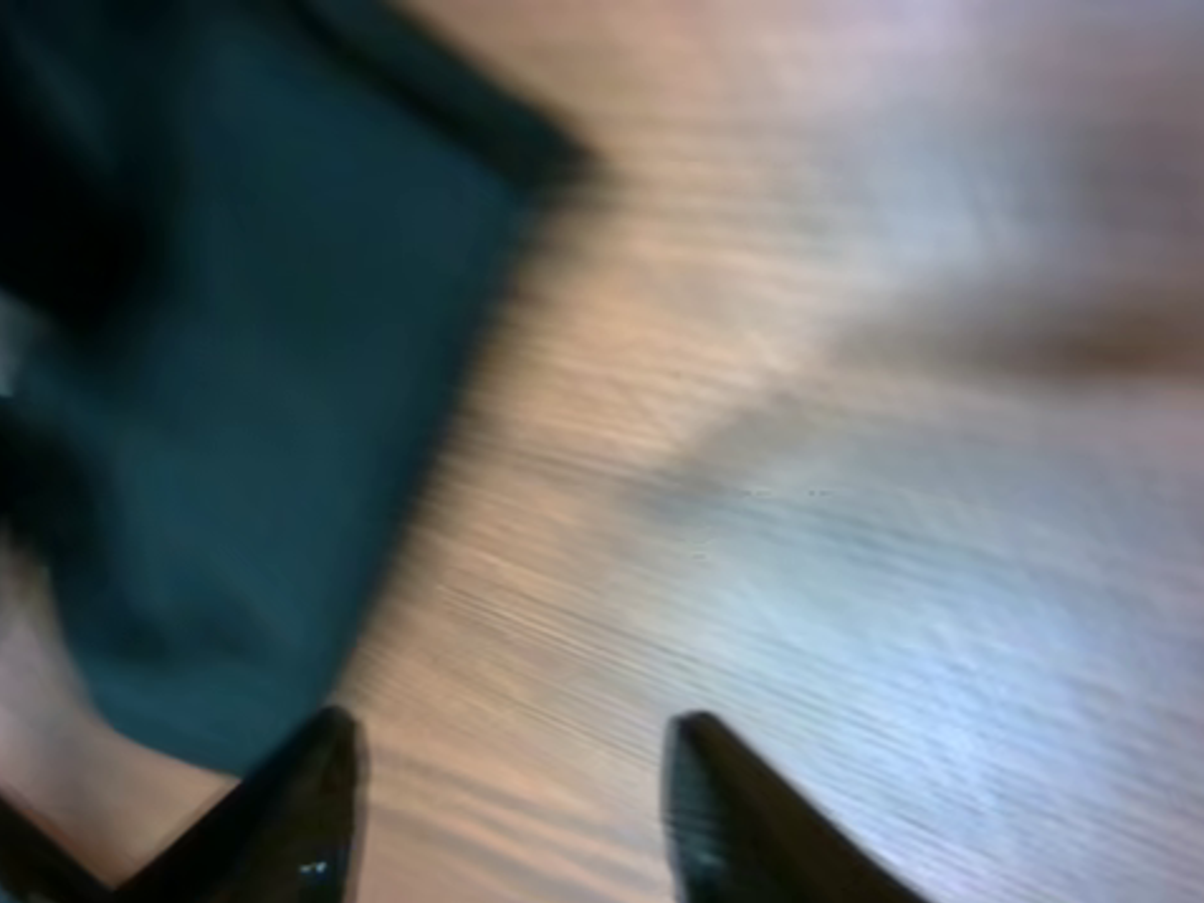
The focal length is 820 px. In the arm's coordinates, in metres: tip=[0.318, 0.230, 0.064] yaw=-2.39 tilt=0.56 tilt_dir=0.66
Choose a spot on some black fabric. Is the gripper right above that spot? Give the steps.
Black fabric: at (297, 193)
Spot straight below the gripper: (723, 514)
Gap right in the picture ≈ -0.092 m
Gap up in the picture ≈ 0.054 m
Picture right, in the arm's axes = (cos(yaw), sin(yaw)) = (cos(-2.39), sin(-2.39)) = (-0.731, -0.683)
Picture up, in the arm's axes = (-sin(yaw), cos(yaw)) = (0.683, -0.731)
Move = gap right · picture right + gap up · picture up = -0.092 · (-0.731, -0.683) + 0.054 · (0.683, -0.731) = (0.104, 0.023) m
Goal = tip + move = (0.318, 0.230) + (0.104, 0.023) = (0.422, 0.253) m
Distance to move = √(0.104² + 0.023²) = 0.107 m
Lined up (within 0.02 m)? 0.107 ≥ 0.02, so no
